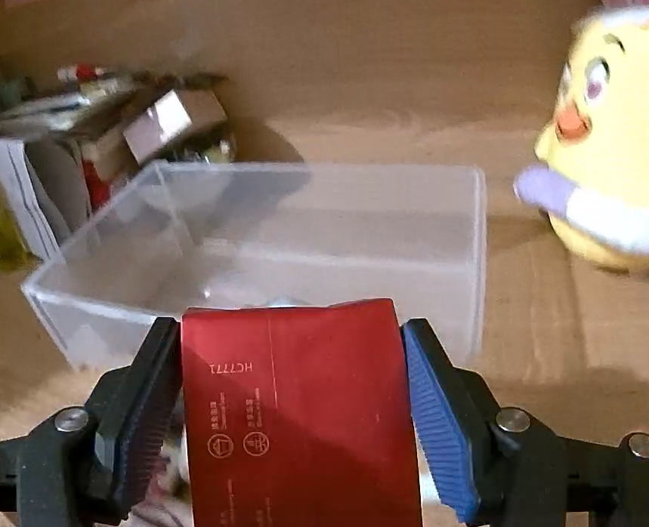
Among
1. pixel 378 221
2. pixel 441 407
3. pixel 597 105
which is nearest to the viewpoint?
pixel 441 407

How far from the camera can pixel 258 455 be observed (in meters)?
0.10

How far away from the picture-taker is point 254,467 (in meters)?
0.10

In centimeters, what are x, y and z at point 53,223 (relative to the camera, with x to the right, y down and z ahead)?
(-24.3, -3.2, 37.0)

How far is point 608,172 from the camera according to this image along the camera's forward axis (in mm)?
236

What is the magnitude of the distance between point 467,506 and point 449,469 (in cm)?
1.1

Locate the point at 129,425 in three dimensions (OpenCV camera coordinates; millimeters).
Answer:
(-35, 31, 78)

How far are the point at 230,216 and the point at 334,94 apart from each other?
14.7 centimetres

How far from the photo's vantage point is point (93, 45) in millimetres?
421

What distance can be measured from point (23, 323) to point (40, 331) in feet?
0.09

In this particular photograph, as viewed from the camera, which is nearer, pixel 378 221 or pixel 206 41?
pixel 378 221

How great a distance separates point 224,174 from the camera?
0.34m

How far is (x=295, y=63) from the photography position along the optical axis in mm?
394

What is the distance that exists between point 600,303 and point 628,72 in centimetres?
15.0

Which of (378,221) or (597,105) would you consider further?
(378,221)

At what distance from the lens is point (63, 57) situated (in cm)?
43.6

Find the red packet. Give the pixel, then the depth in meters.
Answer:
(304, 469), 0.101 meters

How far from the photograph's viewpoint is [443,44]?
35.2 cm
